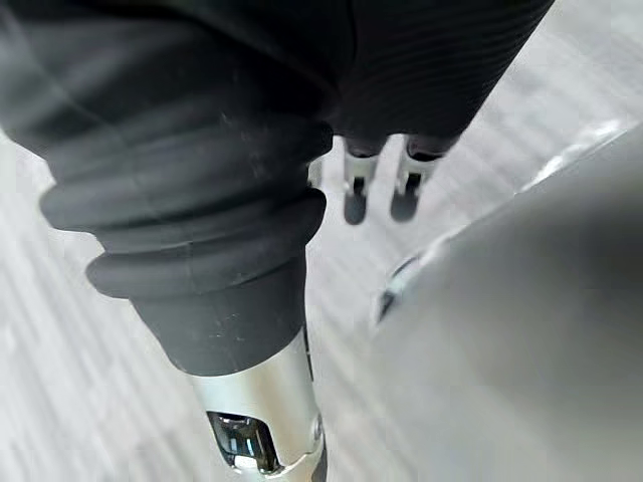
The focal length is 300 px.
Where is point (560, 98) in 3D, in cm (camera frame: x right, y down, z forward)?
(41.2, -25.8, 50.3)

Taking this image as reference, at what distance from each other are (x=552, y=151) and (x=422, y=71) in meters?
0.58

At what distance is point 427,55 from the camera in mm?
64

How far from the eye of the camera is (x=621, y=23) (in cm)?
48.2

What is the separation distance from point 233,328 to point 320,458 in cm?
5.4

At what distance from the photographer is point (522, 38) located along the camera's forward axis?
0.07 metres

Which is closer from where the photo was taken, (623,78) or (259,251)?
(259,251)

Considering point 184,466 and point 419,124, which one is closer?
point 419,124

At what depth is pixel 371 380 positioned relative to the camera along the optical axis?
1.848ft

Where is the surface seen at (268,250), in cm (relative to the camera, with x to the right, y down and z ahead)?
(-0.9, -0.1, 6.1)

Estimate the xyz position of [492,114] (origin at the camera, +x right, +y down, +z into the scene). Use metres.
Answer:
(0.313, -0.241, 0.529)

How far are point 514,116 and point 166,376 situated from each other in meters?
0.87

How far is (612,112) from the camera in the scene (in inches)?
18.97

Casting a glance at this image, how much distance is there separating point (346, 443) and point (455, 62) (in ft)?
2.11

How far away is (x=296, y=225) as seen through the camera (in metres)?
0.07

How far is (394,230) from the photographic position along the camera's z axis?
56.2 cm

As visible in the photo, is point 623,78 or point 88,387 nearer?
point 623,78

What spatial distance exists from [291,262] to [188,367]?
34mm

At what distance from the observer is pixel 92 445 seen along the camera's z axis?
0.77m

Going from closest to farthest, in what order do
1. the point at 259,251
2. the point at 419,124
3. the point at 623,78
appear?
the point at 259,251 → the point at 419,124 → the point at 623,78

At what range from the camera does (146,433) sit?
0.71 meters

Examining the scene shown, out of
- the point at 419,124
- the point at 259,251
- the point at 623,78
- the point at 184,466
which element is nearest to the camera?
the point at 259,251
